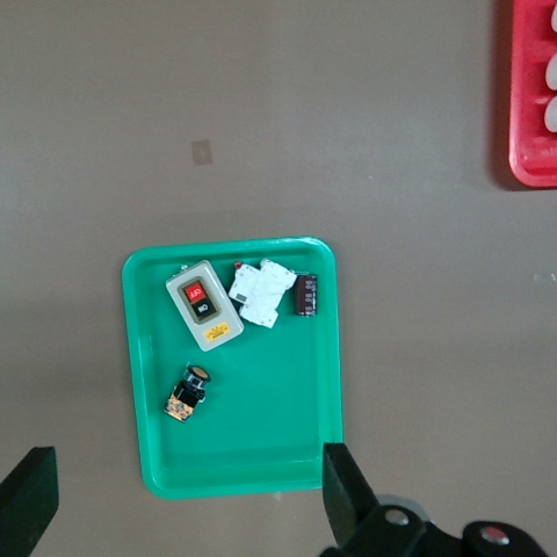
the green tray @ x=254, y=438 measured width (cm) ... 26
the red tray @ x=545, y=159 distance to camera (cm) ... 56
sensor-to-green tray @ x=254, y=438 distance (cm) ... 60
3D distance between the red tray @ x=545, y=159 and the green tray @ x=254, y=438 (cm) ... 52
